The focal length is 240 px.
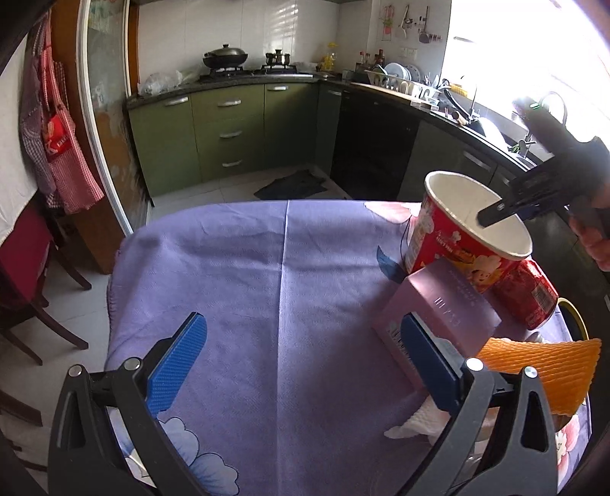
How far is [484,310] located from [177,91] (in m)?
1.584

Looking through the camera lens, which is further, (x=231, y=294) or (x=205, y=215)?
(x=205, y=215)

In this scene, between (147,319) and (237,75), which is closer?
(147,319)

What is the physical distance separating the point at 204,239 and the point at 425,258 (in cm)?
23.2

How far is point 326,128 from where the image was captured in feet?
4.841

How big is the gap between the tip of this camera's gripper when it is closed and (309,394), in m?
0.088

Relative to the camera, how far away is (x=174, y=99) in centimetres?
103.5

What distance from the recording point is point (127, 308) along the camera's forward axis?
0.185m

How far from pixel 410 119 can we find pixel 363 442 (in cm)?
113.4

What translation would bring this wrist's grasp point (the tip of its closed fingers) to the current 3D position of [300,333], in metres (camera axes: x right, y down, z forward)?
(-0.002, 0.040, 0.070)

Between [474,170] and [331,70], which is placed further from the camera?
[331,70]

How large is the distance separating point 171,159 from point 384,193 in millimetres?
1354

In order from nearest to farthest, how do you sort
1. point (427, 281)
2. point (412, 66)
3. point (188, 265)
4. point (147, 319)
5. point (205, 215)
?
point (427, 281), point (147, 319), point (188, 265), point (205, 215), point (412, 66)

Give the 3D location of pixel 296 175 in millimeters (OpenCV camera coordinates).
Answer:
(-52, -591, 1813)

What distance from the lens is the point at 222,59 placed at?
3.695 ft

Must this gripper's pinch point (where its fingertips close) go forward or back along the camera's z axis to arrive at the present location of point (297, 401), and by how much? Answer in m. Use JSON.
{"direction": "forward", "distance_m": 0.027}

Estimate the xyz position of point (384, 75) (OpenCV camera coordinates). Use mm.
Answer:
(513, -1092, 1109)

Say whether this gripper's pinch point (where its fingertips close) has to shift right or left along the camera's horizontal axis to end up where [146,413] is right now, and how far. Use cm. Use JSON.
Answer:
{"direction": "left", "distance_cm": 4.4}

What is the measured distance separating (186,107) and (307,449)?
5.197 ft

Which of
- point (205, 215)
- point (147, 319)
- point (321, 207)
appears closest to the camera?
point (147, 319)

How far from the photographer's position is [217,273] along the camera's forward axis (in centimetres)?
23.2

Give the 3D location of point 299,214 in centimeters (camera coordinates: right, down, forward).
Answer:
(-0.5, -4.1, 27.6)

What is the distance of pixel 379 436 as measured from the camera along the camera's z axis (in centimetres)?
13.7

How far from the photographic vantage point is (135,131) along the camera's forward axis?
103.7 centimetres

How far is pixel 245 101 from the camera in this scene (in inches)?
49.48

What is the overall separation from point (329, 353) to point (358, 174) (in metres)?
1.340

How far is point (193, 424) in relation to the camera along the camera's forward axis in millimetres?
132
